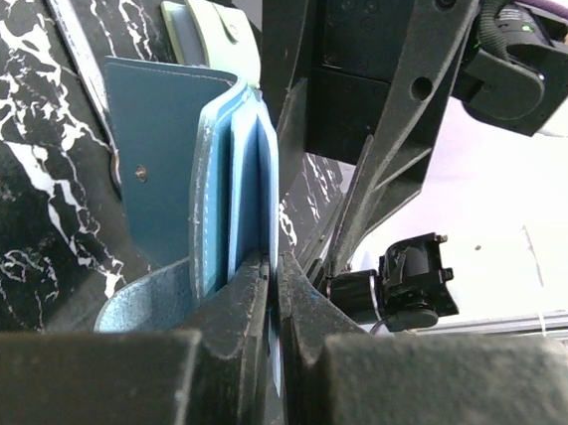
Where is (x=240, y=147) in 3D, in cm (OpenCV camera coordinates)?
(-1.1, -1.7, 11.2)

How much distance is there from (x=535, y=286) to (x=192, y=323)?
16.70 inches

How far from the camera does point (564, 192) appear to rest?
651 millimetres

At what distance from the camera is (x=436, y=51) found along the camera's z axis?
0.16m

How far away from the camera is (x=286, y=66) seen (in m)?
0.18

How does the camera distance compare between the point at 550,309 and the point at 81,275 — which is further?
the point at 550,309

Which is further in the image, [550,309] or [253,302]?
[550,309]

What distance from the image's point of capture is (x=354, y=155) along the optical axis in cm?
23.0

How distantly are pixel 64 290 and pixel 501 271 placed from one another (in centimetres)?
38.6

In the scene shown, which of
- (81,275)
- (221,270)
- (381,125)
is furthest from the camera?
(81,275)

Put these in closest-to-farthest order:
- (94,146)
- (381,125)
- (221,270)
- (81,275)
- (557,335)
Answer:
(221,270) < (381,125) < (81,275) < (94,146) < (557,335)

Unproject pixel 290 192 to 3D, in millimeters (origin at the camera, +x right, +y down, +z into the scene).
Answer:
(8, -24, 501)

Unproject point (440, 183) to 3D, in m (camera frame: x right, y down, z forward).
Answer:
(0.258, -0.049, 0.711)

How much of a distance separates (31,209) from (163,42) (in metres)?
0.19

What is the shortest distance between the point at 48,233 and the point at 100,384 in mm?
204

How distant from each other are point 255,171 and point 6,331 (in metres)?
0.14

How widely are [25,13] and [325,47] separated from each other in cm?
16.1

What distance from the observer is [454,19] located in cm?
15.8

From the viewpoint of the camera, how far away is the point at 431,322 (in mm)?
438

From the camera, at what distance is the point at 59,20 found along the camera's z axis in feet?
0.79

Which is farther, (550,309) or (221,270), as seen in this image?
(550,309)

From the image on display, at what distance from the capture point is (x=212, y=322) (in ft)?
0.28

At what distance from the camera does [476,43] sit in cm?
23.6
